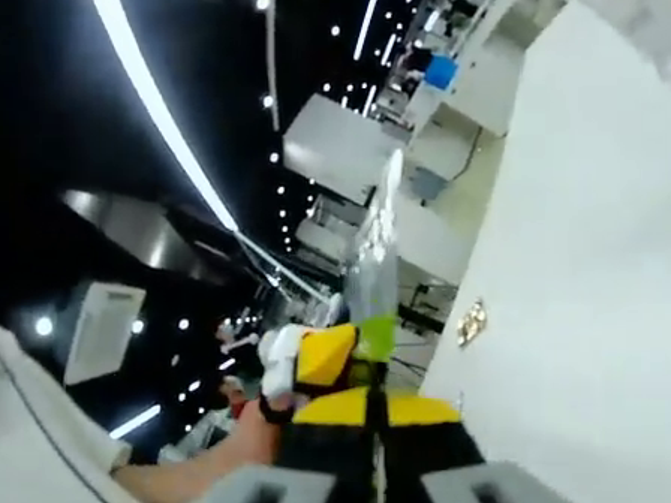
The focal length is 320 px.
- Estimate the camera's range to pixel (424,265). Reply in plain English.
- It's roughly 1.95 metres from the lens.
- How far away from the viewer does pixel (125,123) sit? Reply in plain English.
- 1.91 metres.
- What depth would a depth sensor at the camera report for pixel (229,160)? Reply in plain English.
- Approximately 3.82 metres.
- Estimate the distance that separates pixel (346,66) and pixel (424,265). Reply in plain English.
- About 4.57 metres apart.
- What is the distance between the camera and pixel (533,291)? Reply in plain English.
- Pixel (533,291) sits about 0.31 metres away.
